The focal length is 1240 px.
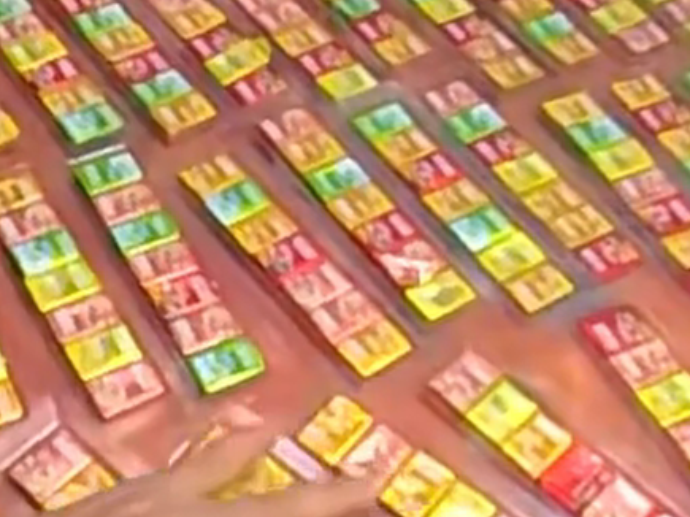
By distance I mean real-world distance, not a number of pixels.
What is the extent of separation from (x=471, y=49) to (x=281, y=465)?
0.25 m

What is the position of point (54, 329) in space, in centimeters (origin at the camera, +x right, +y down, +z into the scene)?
(-10.9, 2.7, 45.7)

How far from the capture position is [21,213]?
48.4 centimetres

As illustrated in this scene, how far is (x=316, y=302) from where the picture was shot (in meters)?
0.48

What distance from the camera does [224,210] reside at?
0.51 meters

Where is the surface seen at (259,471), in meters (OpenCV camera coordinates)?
(-0.030, 0.073, 0.431)

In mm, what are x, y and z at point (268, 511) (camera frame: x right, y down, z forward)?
(-25, 80, 398)

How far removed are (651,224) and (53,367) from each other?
262 millimetres

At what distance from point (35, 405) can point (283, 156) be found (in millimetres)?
159

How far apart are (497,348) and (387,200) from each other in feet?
0.26

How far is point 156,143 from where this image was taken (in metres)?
0.53

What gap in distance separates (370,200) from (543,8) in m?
0.17

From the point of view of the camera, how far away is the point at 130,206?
19.56 inches

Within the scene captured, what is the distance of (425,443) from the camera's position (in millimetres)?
456

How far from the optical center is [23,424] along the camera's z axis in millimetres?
428

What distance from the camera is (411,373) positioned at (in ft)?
1.55

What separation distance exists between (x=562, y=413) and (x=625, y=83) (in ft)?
0.63

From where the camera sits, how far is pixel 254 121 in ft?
1.77
